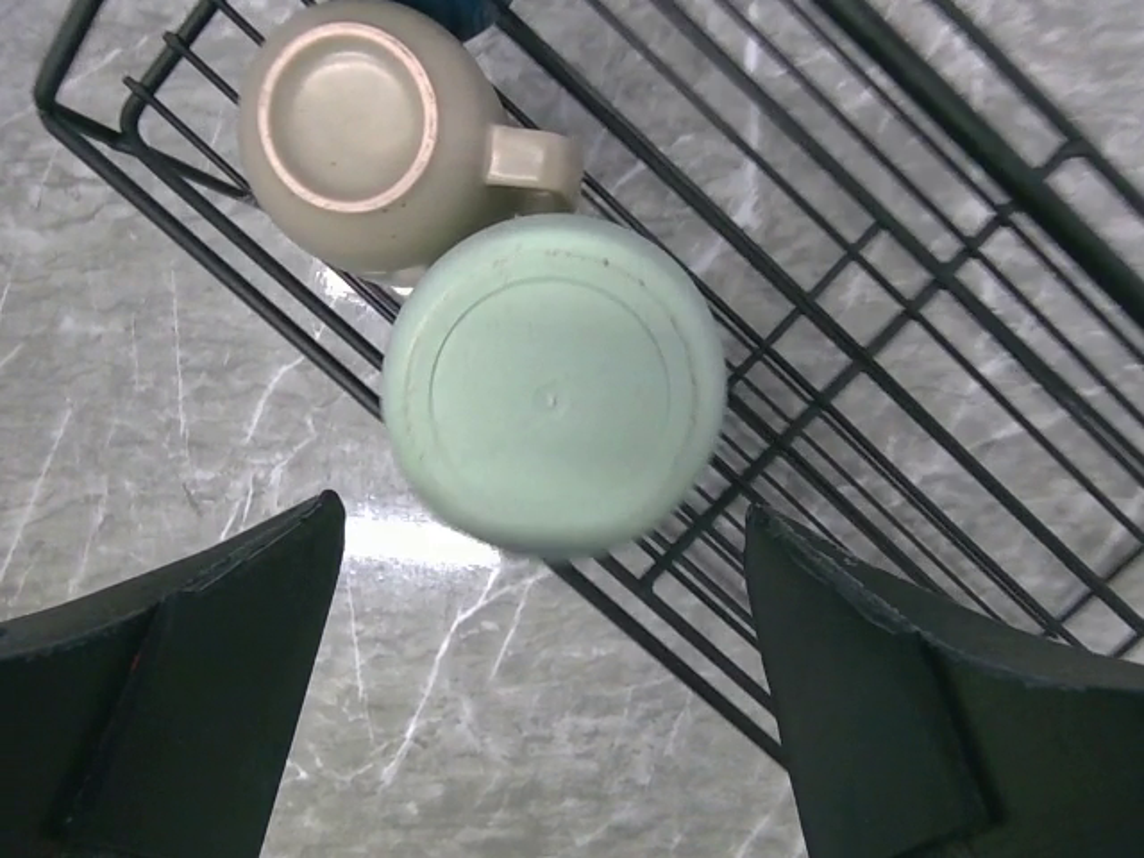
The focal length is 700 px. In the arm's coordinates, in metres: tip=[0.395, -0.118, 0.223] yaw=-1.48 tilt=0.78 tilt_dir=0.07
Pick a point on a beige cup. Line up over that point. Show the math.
Beige cup: at (379, 147)
Spot straight below the gripper: (541, 516)
Offset right in the image ≈ -0.036 m
Offset up in the image ≈ 0.079 m
Image right, in the arm's axes = (cos(yaw), sin(yaw)) = (cos(-1.48), sin(-1.48)) = (0.091, -0.996)
Image up, in the arm's axes = (-sin(yaw), cos(yaw)) = (0.996, 0.091)
Move = offset right × image right + offset up × image up = -0.036 × (0.091, -0.996) + 0.079 × (0.996, 0.091) = (0.075, 0.043) m
Target = tip + move = (0.395, -0.118) + (0.075, 0.043) = (0.470, -0.075) m
Distance to move = √(0.075² + 0.043²) = 0.086 m
Already lined up (within 0.02 m)? 0.086 ≥ 0.02, so no
